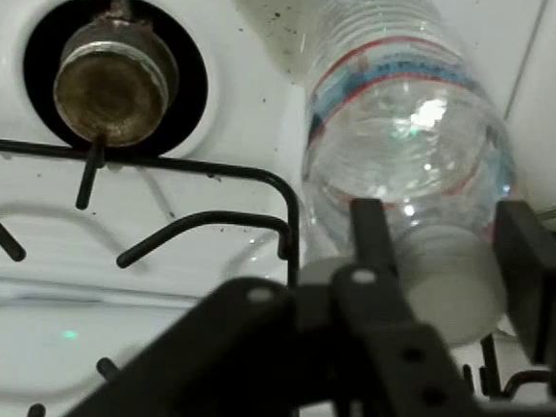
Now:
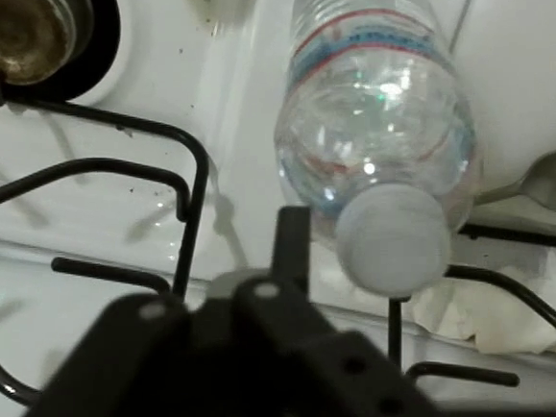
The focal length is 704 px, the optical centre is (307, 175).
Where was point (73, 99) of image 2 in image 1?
[166, 153]
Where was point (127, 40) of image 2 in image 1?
[214, 96]
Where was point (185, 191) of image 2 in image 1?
[287, 233]
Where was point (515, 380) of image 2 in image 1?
out of view
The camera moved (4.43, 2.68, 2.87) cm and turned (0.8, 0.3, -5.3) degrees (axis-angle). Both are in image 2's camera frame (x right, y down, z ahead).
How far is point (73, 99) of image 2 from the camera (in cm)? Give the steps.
In image 1: (166, 153)
Lens distortion: small
Without the rotation = (166, 153) rotated by (-0.8, -0.3, 5.3) degrees = (164, 150)
Disparity in x = 164 − 73 = 91 px
Pixels from centre = 164 − 307 = -143 px
Depth = (focal length × move right − pixels from centre × move ahead) / disparity = (704 × 4.43 − (-143) × 2.87) / 91 = (3118.72 − (-410.41)) / 91 = 3529.13 / 91 = 38.8 cm
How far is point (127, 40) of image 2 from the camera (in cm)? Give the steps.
In image 1: (214, 96)
Lens distortion: small
Without the rotation = (214, 96) rotated by (-0.8, -0.3, 5.3) degrees = (218, 97)
Disparity in x = 218 − 127 = 91 px
Pixels from centre = 218 − 307 = -89 px
Depth = (focal length × move right − pixels from centre × move ahead) / disparity = (704 × 4.43 − (-89) × 2.87) / 91 = (3118.72 − (-255.43)) / 91 = 3374.15 / 91 = 37.1 cm
